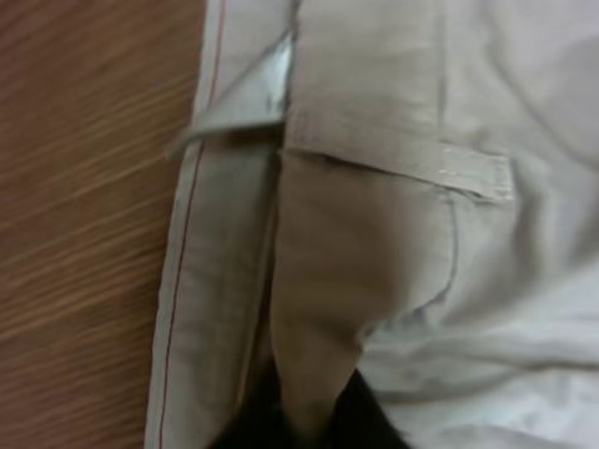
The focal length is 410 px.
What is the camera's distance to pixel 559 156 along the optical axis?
0.151 meters

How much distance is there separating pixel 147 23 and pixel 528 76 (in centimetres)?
14.6

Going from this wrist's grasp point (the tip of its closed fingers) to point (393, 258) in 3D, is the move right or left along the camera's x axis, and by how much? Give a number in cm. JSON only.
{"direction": "right", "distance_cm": 3.4}

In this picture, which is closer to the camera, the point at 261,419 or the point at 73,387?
the point at 261,419

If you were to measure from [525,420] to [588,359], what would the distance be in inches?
1.38

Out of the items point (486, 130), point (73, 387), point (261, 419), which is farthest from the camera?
point (73, 387)

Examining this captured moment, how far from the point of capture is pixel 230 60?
0.155 metres

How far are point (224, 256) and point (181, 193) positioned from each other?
0.030 m

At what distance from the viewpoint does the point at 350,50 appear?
0.501ft

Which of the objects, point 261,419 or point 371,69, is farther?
point 371,69

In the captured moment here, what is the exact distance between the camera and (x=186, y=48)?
0.155m

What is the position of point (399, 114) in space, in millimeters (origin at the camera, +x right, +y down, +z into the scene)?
(38, -42, 153)

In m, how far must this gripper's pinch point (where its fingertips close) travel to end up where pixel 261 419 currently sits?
0.033

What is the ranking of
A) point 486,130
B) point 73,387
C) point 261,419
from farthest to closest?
point 73,387 → point 486,130 → point 261,419

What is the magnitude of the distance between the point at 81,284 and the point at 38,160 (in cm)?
5.3

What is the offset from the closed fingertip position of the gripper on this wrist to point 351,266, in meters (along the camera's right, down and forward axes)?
(0.017, -0.018, 0.063)

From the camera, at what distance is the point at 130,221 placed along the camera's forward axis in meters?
0.163

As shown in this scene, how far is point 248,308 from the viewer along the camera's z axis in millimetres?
163

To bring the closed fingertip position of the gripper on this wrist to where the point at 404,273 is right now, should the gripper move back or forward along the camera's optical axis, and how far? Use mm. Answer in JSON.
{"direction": "forward", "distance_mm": 59}

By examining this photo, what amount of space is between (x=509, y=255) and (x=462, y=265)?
0.061 feet

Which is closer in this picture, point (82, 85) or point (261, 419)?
point (261, 419)

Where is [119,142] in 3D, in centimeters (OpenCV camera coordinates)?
(-7.0, -3.2, 16.1)

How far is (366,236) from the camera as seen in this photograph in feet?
0.516

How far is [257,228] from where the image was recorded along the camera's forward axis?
0.161m

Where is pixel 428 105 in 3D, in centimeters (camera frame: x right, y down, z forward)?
(4.9, -4.5, 15.2)

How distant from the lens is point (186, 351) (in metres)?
0.167

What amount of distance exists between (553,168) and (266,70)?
11.6 centimetres
